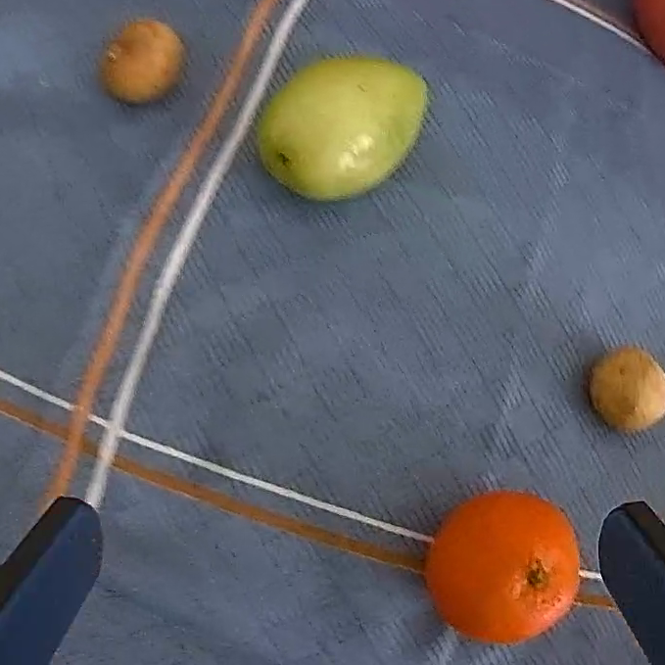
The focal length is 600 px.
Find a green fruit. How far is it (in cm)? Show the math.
Pixel: (343, 127)
Endpoints: (291, 75), (394, 172)
Span in pixels = sqrt((394 - 291)**2 + (172 - 75)**2) = 141 px
True span ~ 3.9 cm
Depth = focal length * true span / span in pixels = 600 * 3.9 / 141 = 16.6 cm
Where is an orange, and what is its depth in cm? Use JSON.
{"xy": [502, 568], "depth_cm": 12.6}
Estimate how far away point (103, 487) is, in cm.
14.2
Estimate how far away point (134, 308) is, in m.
0.156
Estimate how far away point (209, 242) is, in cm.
16.6
